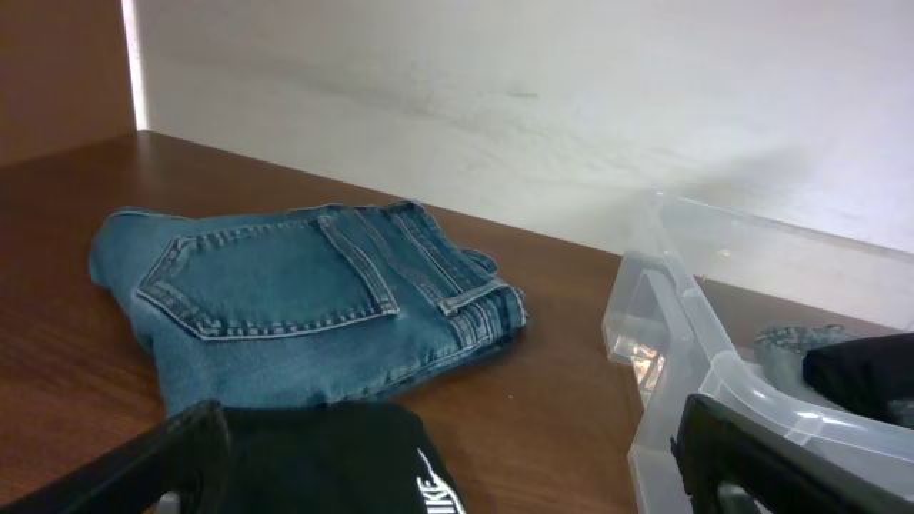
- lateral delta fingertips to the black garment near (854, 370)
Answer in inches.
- Taken left-right from the claw, the black garment near (854, 370) is located 12.1 inches right.
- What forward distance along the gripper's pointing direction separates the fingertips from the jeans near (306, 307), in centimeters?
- In the pointing direction, the distance still to close between the jaws and the jeans near (306, 307) is 19.4 centimeters.
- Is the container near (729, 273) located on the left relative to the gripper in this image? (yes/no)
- no
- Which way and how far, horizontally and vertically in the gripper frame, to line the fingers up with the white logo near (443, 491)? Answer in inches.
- In the end effector's frame, pointing the fingers straight at the white logo near (443, 491) calls for a shift of 0.3 inches left and 5.6 inches down.
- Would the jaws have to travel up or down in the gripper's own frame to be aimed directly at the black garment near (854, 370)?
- For pointing at the black garment near (854, 370), the required vertical shift in the gripper's frame is down.
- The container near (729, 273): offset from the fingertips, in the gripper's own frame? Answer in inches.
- In gripper coordinates, the offset from the fingertips to the container near (729, 273) is 9.9 inches right, 5.1 inches down and 12.2 inches forward.
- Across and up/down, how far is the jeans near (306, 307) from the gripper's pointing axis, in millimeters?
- Aligning the claw with the jeans near (306, 307) in gripper coordinates takes 102 millimeters left and 95 millimeters down.
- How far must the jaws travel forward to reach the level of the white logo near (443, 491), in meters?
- Measured along the approach axis, the fingertips are short of the white logo near (443, 491) by 0.091 meters.
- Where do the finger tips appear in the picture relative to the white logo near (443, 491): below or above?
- The finger tips appear above the white logo near (443, 491) in the picture.
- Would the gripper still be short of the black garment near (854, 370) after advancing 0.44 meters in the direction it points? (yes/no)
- no
